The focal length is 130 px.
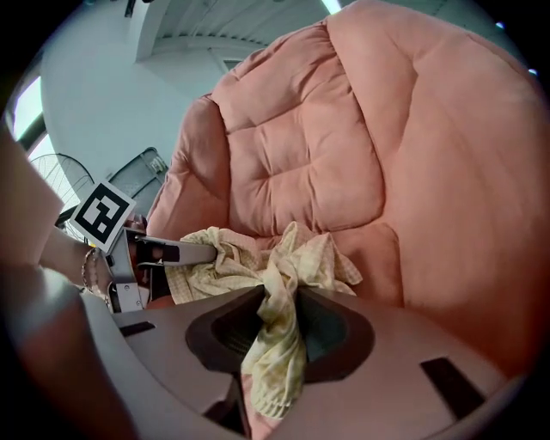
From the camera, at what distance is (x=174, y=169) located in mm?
289

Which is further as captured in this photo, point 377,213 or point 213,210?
point 213,210

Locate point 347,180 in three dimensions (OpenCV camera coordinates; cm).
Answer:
(11.1, -6.5, 18.9)

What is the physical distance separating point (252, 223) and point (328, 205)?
0.601 feet

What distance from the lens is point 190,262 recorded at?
0.146 metres

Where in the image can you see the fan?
[62, 176]

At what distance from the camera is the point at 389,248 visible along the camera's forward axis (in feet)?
0.457

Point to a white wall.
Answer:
(112,94)

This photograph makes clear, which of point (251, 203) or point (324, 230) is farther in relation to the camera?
point (251, 203)

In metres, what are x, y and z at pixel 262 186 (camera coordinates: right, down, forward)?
(-0.038, -0.084, 0.310)

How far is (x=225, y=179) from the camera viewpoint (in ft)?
1.106

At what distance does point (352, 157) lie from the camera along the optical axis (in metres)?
0.179

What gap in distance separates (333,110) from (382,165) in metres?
0.131

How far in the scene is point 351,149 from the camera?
178 mm

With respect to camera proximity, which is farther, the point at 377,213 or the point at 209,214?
the point at 209,214

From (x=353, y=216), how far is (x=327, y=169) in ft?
0.299

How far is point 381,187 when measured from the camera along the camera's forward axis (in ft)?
0.526

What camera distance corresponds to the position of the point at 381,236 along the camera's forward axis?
15.4cm

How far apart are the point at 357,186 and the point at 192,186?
365mm
